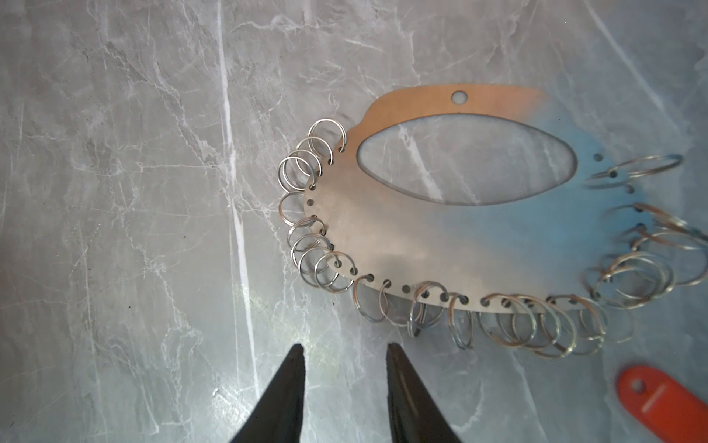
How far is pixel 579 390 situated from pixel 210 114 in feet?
0.850

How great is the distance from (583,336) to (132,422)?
25.1 cm

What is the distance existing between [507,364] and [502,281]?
3.6 centimetres

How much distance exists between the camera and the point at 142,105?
0.196 metres

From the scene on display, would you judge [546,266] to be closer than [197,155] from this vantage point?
Yes

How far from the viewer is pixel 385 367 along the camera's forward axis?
130 mm

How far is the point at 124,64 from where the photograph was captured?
0.685 ft

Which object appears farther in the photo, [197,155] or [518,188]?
[197,155]

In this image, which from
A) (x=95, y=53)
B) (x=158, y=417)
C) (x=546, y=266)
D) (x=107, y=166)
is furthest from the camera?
(x=95, y=53)

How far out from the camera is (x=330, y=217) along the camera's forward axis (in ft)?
0.492

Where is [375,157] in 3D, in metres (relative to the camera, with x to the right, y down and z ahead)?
(0.018, -0.032, 0.152)

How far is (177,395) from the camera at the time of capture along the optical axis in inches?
5.80

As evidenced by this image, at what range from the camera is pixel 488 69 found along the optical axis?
0.149 metres

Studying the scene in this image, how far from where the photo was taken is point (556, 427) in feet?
0.367

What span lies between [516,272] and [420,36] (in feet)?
0.476

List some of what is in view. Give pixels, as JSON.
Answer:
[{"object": "keyring", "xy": [370, 278]}]

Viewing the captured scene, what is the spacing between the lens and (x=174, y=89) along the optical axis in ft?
0.632

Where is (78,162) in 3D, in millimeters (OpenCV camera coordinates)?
(-213, -38, 198)
